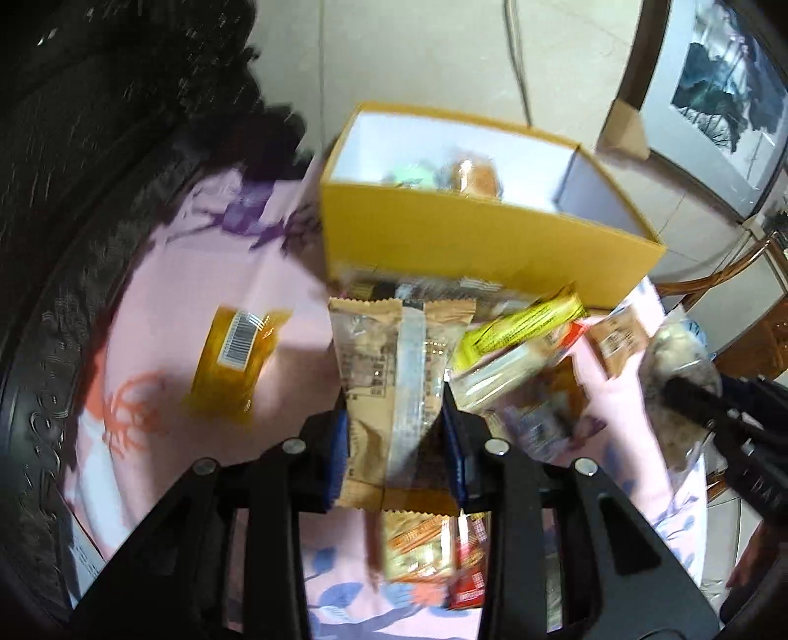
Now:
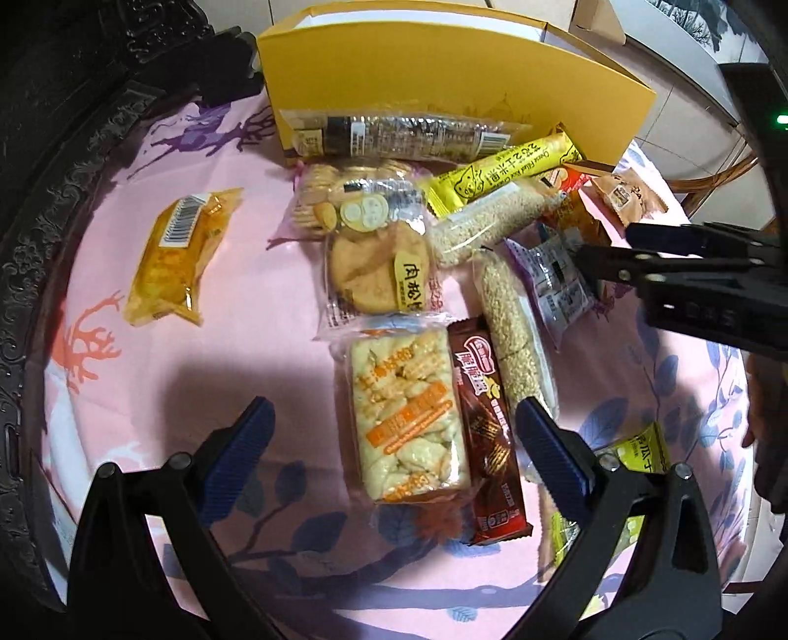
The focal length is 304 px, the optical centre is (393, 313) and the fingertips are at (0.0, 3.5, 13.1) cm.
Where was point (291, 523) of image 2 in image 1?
[320, 587]
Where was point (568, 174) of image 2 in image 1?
[570, 329]
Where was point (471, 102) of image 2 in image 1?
[500, 266]
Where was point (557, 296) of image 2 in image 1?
[538, 448]
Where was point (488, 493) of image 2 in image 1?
[463, 578]
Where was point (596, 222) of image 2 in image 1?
[579, 387]
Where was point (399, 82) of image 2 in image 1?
[440, 251]
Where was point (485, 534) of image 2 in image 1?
[460, 603]
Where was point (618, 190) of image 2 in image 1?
[612, 337]
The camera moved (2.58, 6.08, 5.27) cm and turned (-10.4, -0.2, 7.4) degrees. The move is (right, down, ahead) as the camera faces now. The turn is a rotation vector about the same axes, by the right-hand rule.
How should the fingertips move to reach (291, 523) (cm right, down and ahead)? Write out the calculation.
Same point in image 1: (320, 587)
Lens distortion: too large to triangulate
Estimated depth ≈ 12.5 cm
Right of the camera ≈ -5.4 cm
Down from the camera ≈ 11.1 cm
From the fingertips = (right, down, depth) − fingertips = (-5.4, 11.1, 12.5) − (0.0, 3.5, 13.1) = (-5.4, 7.6, -0.6) cm
Between the fingers? no
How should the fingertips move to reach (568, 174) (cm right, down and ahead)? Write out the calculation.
Same point in image 1: (570, 329)
Lens distortion: too large to triangulate
Estimated depth ≈ 19.8 cm
Right of the camera ≈ 14.3 cm
Down from the camera ≈ -11.4 cm
From the fingertips = (right, down, depth) − fingertips = (14.3, -11.4, 19.8) − (0.0, 3.5, 13.1) = (14.3, -14.9, 6.7) cm
Between the fingers? no
